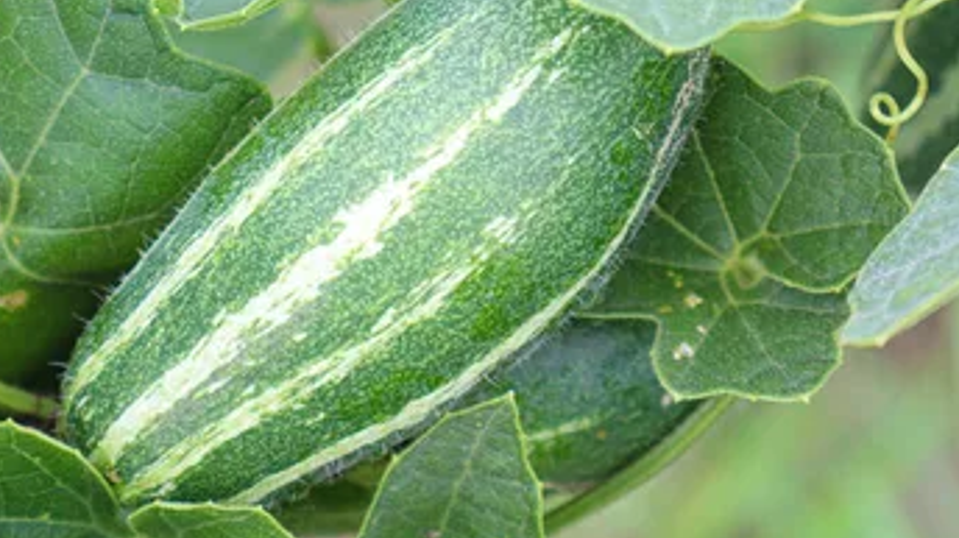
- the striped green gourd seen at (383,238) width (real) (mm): 40
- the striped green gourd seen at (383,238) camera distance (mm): 323
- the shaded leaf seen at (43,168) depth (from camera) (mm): 344
